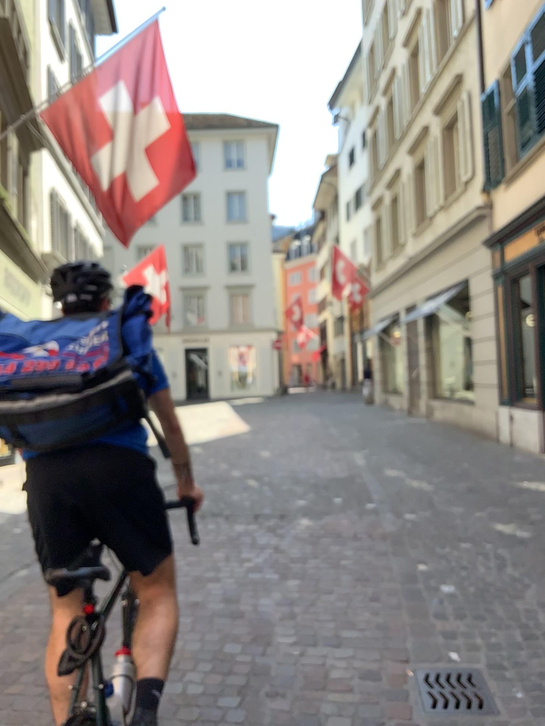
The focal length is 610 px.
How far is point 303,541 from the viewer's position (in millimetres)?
4840

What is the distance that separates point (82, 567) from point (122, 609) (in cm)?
16

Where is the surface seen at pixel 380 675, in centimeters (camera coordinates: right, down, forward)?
(50, 147, 287)

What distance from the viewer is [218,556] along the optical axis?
456cm

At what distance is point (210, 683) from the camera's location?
2814 millimetres

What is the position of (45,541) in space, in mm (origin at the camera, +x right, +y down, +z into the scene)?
(-636, 505, 1711)

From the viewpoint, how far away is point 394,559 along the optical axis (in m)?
4.41

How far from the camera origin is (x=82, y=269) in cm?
219

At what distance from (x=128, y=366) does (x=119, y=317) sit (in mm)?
150

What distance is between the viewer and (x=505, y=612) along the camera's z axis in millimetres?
3500

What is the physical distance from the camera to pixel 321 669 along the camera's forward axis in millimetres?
2924

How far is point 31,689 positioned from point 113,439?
183 centimetres

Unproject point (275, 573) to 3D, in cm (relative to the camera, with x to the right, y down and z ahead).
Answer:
(1, 145, 418)

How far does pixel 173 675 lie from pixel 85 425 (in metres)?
1.83

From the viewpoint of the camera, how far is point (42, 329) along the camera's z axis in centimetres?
190

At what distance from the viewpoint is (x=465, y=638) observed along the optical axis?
126 inches
